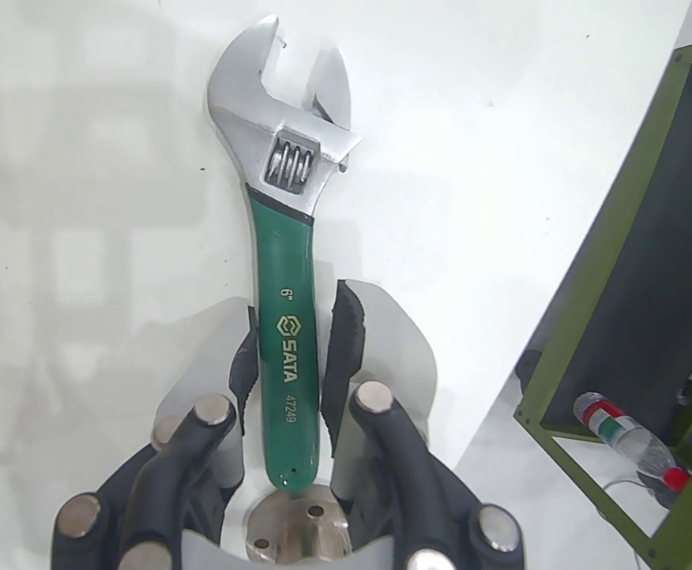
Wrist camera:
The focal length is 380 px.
What's the length of the vector from the adjustable wrench at (x=287, y=230) to the spot at (x=238, y=183)? A rough figure will do. 2 cm
What's the length of the vector from the spot at (x=556, y=512) to the bottle at (x=628, y=441)? A rough figure will do. 48 cm
What's the length of the vector from the spot at (x=272, y=47) to the spot at (x=144, y=195)? A rough figure will do. 5 cm
What's the length of the vector from the spot at (x=94, y=405) to the spot at (x=350, y=182)? A rough figure will do. 12 cm
How far back from the lens is the adjustable wrench at (x=287, y=230)? A rough figure will do. 11 cm
Find the depth of the bottle at (x=628, y=441). A rough figure will do. 65 cm
what depth is the spot at (x=321, y=230) at
A rough figure will do. 12 cm
With the spot at (x=144, y=195) as zero, what's the depth of the spot at (x=556, y=512)? A rough figure will do. 87 cm
